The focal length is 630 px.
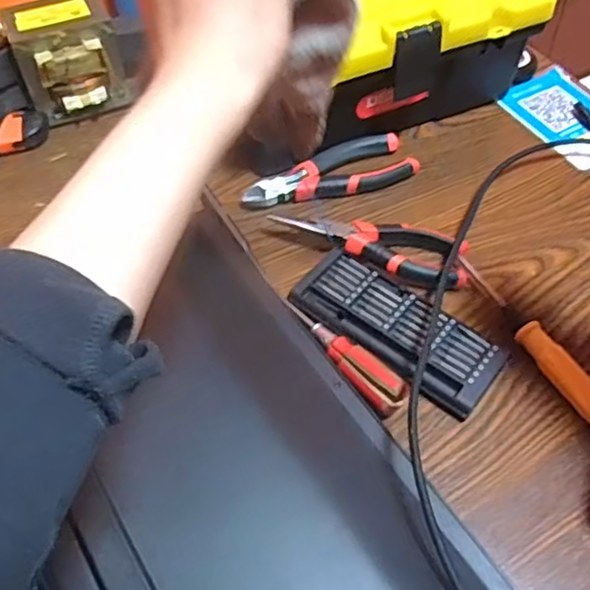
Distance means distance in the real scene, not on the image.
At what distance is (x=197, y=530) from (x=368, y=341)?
17.9 cm

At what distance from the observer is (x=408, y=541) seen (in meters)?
0.36

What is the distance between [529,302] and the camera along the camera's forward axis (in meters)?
0.49

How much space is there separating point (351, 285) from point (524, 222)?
0.17 m

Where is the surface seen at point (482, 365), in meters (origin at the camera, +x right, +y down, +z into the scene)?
(0.130, 0.049, 0.438)

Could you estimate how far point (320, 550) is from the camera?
350mm

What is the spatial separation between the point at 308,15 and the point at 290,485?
0.25 meters

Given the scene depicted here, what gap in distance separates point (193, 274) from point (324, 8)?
0.21 m

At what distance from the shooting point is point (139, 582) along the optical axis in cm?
32.9

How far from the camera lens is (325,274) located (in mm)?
482

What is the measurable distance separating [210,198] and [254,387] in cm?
19.4

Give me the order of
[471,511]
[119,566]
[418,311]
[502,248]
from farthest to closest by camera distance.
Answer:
1. [502,248]
2. [418,311]
3. [471,511]
4. [119,566]

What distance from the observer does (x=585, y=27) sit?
1.01 metres

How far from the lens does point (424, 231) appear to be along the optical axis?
504 mm

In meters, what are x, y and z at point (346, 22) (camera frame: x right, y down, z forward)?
(0.025, -0.130, 0.300)

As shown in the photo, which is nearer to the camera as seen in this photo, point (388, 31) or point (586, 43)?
point (388, 31)

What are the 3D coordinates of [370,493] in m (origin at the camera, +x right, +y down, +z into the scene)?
(0.045, 0.118, 0.374)

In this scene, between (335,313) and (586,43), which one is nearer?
(335,313)

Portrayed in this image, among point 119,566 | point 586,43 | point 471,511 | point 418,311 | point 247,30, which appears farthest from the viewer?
point 586,43

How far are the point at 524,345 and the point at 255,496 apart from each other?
0.22m

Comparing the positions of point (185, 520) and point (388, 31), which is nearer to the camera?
point (185, 520)

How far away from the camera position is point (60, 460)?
0.18m

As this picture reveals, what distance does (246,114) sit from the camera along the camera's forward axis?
0.808 ft
